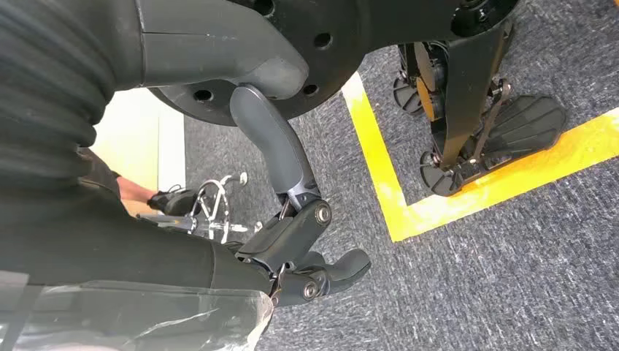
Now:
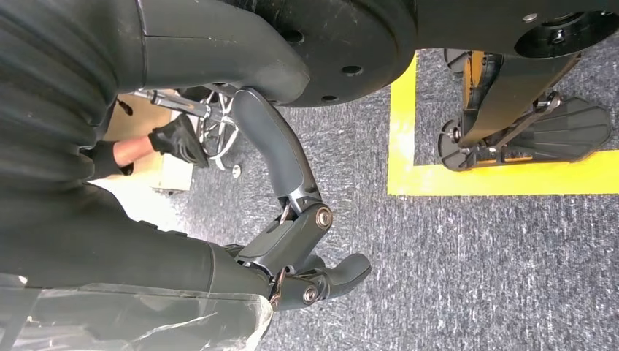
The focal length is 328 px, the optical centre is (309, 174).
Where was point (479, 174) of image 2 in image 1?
[471, 190]
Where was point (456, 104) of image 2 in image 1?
[424, 138]
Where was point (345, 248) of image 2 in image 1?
[371, 316]
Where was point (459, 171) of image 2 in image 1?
[451, 194]
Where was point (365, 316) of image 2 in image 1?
out of view
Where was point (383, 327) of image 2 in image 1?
out of view
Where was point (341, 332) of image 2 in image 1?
out of view
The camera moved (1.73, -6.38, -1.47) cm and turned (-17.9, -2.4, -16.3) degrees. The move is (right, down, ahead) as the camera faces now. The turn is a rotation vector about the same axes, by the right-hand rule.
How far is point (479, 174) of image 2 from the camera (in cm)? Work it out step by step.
In image 1: (471, 190)
Lens distortion: small
With the camera's turn undone = (471, 190) rotated by (17.9, 2.4, 16.3) degrees = (494, 136)
Parallax in y = 136 − 174 = -38 px
Pixels from centre = 136 − 174 = -38 px
Depth = (focal length × move down − pixels from centre × move ahead) ÷ parallax = (328 × (-6.38) − (-38) × (-1.47)) ÷ (-38) = (-2092.64 − 55.86) ÷ (-38) = -2148.5 ÷ (-38) = 56.5 cm
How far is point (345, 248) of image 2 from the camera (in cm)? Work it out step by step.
In image 1: (371, 316)
Lens distortion: small
With the camera's turn undone = (371, 316) rotated by (17.9, 2.4, 16.3) degrees = (354, 220)
Parallax in y = 220 − 248 = -28 px
Pixels from centre = 220 − 174 = 46 px
Depth = (focal length × move down − pixels from centre × move ahead) ÷ parallax = (328 × (-6.38) − 46 × (-1.47)) ÷ (-28) = (-2092.64 − (-67.62)) ÷ (-28) = -2025.02 ÷ (-28) = 72.3 cm
